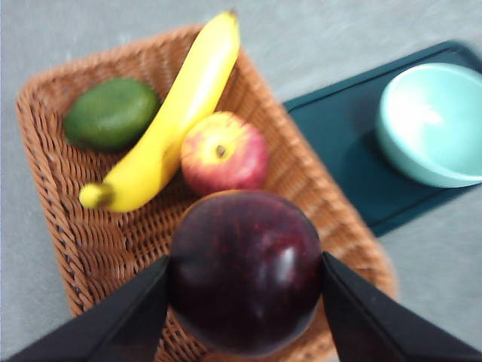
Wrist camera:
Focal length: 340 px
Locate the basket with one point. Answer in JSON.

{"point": [53, 218]}

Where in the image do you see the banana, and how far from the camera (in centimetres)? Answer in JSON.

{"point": [170, 124], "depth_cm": 28.3}

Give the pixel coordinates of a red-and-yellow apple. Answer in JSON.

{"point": [224, 152]}

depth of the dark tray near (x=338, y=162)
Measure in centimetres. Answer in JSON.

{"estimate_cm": 34.0}

